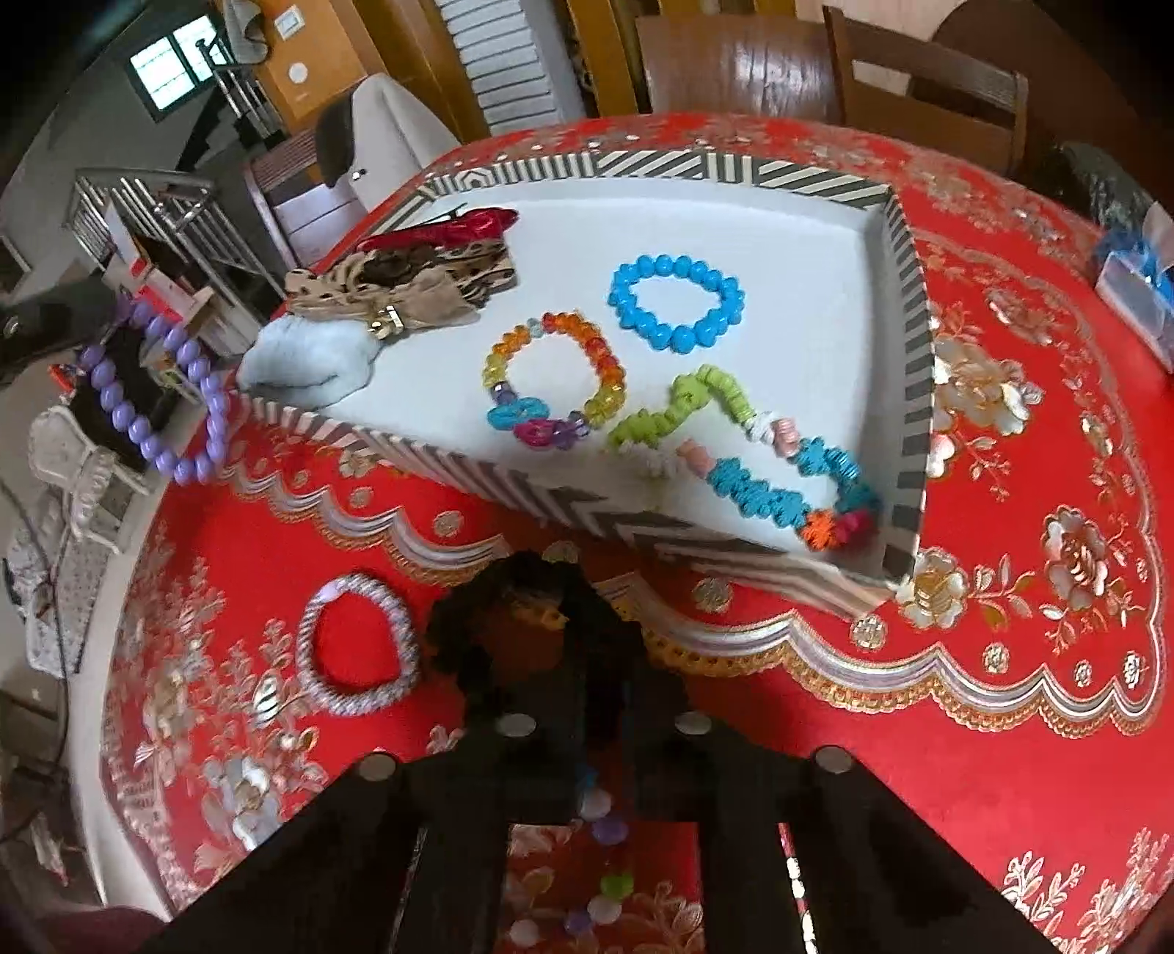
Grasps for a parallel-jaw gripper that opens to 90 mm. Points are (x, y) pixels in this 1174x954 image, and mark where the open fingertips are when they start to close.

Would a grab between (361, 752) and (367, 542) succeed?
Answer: Yes

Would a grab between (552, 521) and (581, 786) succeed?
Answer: No

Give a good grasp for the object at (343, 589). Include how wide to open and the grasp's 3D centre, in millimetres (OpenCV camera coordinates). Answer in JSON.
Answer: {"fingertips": [[378, 534], [380, 760]], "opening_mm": 86, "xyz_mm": [-78, 44, 146]}

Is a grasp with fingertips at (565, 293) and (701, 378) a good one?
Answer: No

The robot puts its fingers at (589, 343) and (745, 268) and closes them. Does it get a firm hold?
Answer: No

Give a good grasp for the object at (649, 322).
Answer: [[610, 266], [746, 345]]

